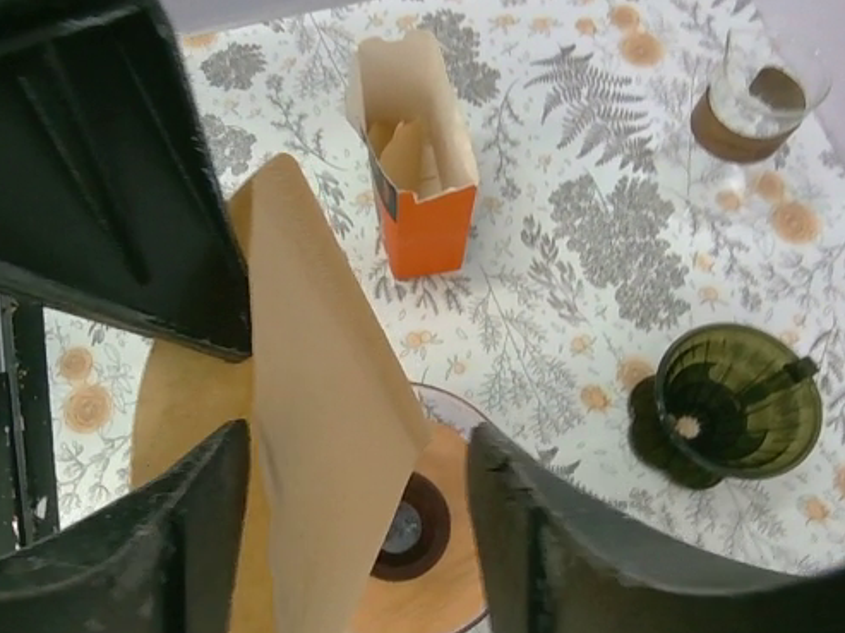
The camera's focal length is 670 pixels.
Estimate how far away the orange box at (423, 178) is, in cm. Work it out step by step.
Actual size ≈ 17.7 cm
Edge pixels: (384, 40), (449, 269)
Size in pixels = √((449 − 384)² + (269 − 40)²) = 238 px
Distance = focal length × actual size ÷ size in pixels = 670 × 17.7 ÷ 238 = 49.8 cm
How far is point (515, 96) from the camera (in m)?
0.62
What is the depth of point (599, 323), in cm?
54.3
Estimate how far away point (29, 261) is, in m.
0.13
